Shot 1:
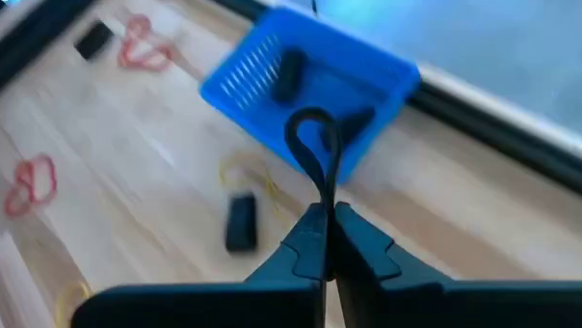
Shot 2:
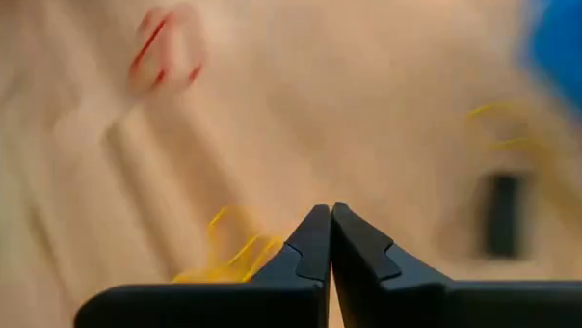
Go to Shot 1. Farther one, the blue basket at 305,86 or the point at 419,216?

blue basket at 305,86

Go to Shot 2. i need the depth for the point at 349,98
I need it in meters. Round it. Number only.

0.23

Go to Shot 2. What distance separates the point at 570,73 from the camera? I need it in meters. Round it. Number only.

0.17

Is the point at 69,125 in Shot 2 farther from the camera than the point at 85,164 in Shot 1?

No

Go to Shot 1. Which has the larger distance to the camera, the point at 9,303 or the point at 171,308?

point at 9,303

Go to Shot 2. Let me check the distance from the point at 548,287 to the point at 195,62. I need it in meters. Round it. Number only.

0.28

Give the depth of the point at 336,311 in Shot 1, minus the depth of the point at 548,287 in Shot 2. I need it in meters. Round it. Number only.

0.20

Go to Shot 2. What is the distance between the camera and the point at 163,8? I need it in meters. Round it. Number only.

0.28

